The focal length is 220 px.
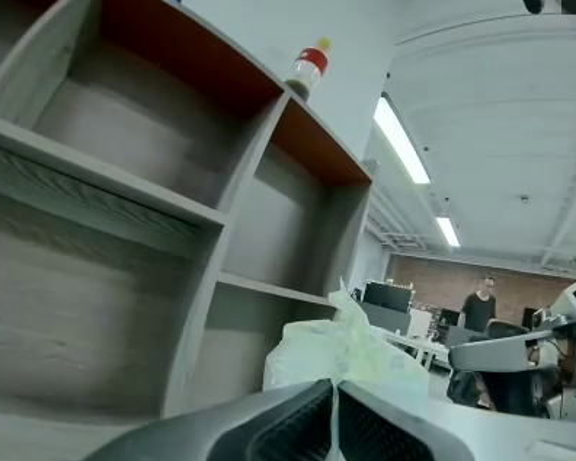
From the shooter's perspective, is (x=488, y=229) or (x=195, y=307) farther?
(x=488, y=229)

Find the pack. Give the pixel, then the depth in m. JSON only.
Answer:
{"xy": [319, 348], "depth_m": 0.100}

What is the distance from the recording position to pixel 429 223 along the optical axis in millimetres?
3714

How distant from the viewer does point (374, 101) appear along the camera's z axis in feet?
2.27

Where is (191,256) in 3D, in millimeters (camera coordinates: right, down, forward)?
(-154, 38, 346)

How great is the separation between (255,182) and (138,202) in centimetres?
20.8

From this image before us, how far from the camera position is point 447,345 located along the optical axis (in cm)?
155.3

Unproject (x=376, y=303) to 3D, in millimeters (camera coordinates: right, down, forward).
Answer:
(1042, 858, 2370)

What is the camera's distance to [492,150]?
5.662 ft

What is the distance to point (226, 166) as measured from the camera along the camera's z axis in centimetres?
36.9

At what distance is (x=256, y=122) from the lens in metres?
0.34

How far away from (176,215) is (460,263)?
5.32m

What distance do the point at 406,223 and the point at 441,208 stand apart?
92.3 centimetres

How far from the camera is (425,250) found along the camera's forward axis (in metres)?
4.44

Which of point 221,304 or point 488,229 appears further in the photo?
point 488,229

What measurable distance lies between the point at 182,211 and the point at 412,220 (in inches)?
175.90

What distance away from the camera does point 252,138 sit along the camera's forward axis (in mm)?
319

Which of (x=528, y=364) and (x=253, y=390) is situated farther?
(x=253, y=390)
